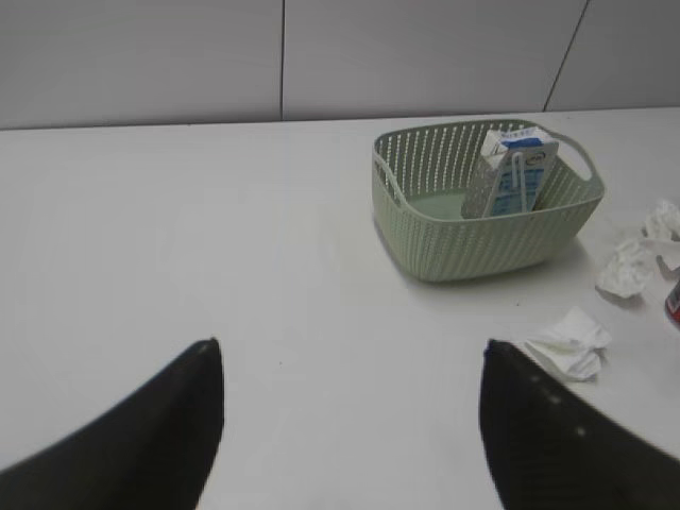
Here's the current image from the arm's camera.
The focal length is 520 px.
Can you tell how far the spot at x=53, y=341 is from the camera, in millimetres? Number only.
426
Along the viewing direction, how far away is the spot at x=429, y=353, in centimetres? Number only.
45.5
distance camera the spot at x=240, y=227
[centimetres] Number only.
54.9
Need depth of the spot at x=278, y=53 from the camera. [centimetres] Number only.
66.0
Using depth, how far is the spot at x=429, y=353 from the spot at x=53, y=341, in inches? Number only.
12.3
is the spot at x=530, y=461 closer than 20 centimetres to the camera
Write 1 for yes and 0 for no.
1
